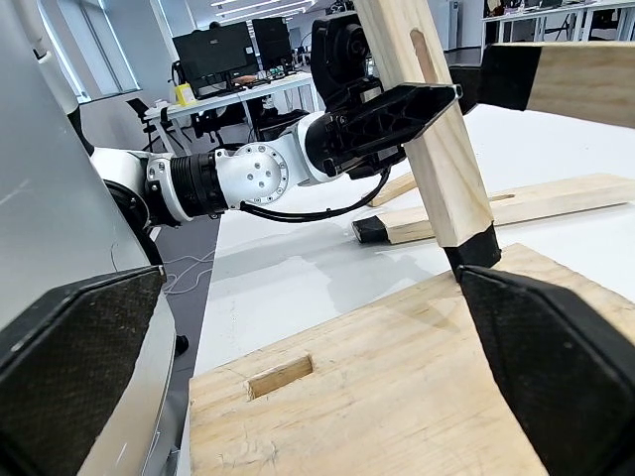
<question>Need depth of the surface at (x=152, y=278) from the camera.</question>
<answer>Estimated at 9.2 cm.</answer>
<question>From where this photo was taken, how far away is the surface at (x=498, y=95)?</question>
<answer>It's 14.0 cm away.</answer>
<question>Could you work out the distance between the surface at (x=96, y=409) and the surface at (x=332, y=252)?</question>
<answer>Approximately 24.7 cm.</answer>
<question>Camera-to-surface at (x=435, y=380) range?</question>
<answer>It's 14.4 cm away.</answer>
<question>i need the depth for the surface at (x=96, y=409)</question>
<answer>6.7 cm from the camera.</answer>
